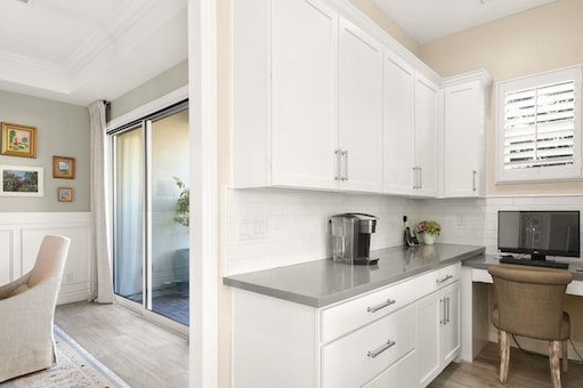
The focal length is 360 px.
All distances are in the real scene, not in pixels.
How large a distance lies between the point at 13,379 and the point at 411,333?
288 cm

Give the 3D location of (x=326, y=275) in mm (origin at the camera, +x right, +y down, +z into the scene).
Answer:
(196, 448, 1939)

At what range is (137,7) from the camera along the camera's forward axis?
2.95 meters

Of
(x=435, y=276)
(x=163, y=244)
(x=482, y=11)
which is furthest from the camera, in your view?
(x=163, y=244)

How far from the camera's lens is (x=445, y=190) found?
3353mm

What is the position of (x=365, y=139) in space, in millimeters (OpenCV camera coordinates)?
(499, -358, 2401)

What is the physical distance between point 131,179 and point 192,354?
11.1 feet

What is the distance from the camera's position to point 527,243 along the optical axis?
2863 millimetres

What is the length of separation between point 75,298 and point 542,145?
223 inches

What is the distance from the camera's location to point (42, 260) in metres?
3.06

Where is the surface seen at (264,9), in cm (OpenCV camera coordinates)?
(-13, -90, 182)

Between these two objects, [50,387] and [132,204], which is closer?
[50,387]

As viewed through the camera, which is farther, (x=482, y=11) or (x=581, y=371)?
(x=482, y=11)

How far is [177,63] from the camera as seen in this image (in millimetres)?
3688

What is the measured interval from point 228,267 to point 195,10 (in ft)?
4.39

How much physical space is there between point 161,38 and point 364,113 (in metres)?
1.90

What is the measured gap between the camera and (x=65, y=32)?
3572 millimetres

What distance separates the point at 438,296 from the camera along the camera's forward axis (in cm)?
245

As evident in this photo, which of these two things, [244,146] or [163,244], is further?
[163,244]

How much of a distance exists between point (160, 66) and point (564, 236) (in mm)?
3969

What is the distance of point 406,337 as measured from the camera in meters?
2.03

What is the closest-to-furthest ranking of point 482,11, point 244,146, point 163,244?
point 244,146
point 482,11
point 163,244

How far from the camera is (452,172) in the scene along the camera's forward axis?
11.0 feet
